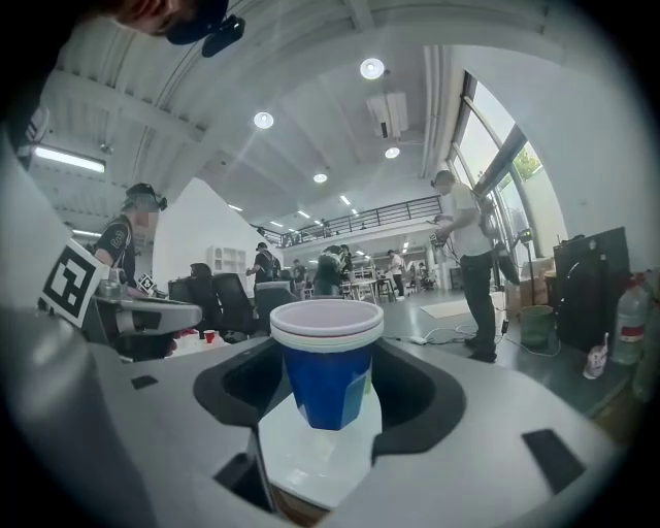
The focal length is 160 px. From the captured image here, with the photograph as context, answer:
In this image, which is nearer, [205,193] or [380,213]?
[205,193]

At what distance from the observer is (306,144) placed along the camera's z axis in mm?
4693

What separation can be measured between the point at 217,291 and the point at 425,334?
99.93 inches

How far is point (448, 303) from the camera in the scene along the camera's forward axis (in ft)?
9.774

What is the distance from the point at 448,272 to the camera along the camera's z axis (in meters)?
4.878

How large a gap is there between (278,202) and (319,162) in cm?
298.0

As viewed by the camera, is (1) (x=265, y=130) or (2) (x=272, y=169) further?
(2) (x=272, y=169)

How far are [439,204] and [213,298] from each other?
6.847 m

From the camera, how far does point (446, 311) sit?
2443mm

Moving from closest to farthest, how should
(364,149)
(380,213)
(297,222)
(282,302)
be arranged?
(282,302)
(364,149)
(380,213)
(297,222)

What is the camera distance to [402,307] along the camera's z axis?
135.59 inches

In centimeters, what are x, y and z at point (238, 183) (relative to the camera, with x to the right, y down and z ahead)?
(-395.7, -344.2, 563.8)

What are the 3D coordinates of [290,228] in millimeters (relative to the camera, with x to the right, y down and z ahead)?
(-2164, -1850, 7998)

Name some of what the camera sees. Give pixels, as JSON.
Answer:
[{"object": "blue paper cup", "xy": [327, 362]}]

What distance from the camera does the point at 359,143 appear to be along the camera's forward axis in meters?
4.663

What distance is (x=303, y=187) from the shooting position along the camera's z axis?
672.3 centimetres

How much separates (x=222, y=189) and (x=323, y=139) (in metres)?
4.771

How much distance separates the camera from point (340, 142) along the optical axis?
471.6cm
